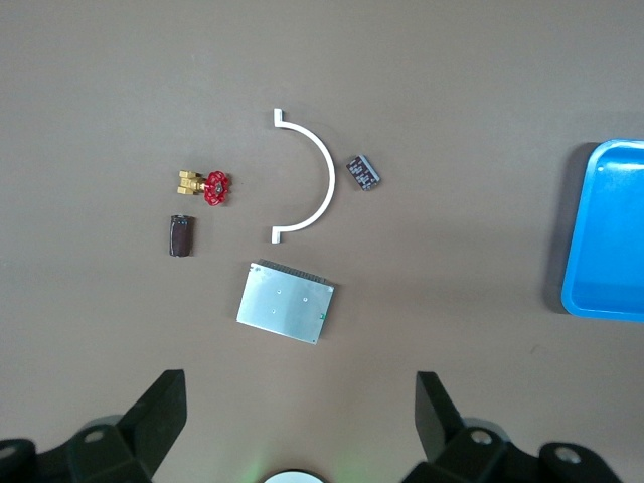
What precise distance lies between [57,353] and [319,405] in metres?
0.46

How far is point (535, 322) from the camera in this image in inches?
24.63

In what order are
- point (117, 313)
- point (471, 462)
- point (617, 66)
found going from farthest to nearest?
point (117, 313)
point (617, 66)
point (471, 462)

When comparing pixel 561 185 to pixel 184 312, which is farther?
pixel 184 312

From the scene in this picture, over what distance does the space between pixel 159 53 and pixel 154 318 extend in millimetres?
415

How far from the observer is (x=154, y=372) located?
26.36 inches

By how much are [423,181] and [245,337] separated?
0.38 meters

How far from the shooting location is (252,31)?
1.836 feet

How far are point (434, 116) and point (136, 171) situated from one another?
0.46 m

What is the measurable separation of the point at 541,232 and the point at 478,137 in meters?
0.18

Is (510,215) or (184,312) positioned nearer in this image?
(510,215)

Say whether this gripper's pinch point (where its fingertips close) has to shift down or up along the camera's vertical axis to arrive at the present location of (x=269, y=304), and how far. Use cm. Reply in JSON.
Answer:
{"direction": "down", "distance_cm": 2.7}

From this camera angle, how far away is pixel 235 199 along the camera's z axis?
0.61 metres

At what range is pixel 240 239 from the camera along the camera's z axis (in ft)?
2.03

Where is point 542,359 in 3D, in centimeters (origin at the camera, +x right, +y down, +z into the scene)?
(35.8, 18.8, 63.7)

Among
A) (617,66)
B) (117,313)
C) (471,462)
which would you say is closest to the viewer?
(471,462)

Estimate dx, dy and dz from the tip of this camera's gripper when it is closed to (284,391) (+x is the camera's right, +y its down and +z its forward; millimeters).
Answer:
(-60, 188, 502)

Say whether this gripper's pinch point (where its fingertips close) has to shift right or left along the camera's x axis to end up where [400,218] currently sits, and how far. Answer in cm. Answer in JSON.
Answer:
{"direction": "right", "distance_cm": 12.7}

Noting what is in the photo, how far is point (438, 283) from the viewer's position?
62.0 cm

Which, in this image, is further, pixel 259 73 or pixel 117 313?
pixel 117 313

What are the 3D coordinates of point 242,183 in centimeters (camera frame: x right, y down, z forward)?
(-12.8, -9.6, 60.2)

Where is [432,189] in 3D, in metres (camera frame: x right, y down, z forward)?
(0.162, -0.085, 0.592)

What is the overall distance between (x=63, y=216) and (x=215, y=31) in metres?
0.38

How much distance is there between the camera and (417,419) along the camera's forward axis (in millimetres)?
150

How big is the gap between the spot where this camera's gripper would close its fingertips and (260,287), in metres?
0.44

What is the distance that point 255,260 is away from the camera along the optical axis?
0.62 metres

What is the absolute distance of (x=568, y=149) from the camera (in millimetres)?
572
